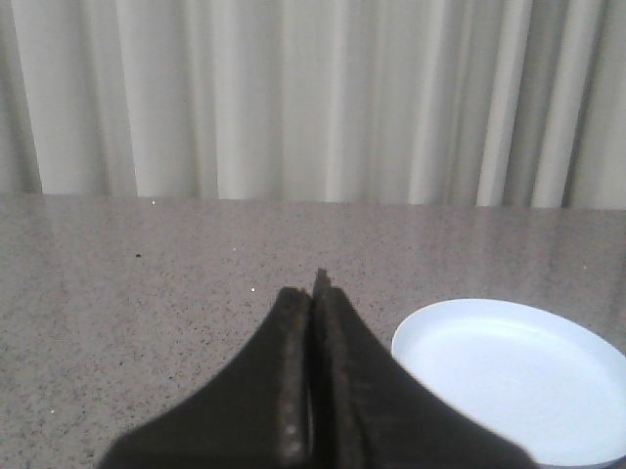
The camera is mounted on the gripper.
Based on this photo, what's the distance between the surface at (40, 450) and the surface at (12, 424)? A rough figure will do. Answer: Approx. 39 mm
How far is the surface at (12, 424) from where the picture was taken? A rough figure will do. Answer: Approx. 338 mm
What's the camera's distance to the surface at (40, 450)? A rough figure will do. Answer: Approx. 318 mm
At what distance from the camera does the surface at (466, 313) appear? A rough figure will do. Answer: Approx. 454 mm
what's the real distance the surface at (238, 234) to the surface at (583, 355)
A rough figure will do. Answer: Approx. 415 mm
Quick one: the surface at (583, 355) or the surface at (209, 18), which is farther out from the camera? Answer: The surface at (209, 18)
At what distance from the camera does the surface at (522, 59) appear? A rough figure will do. Answer: Approx. 676 mm
Estimate the distance between the camera and the surface at (238, 234). A rough figure will do. Answer: Approx. 644 mm
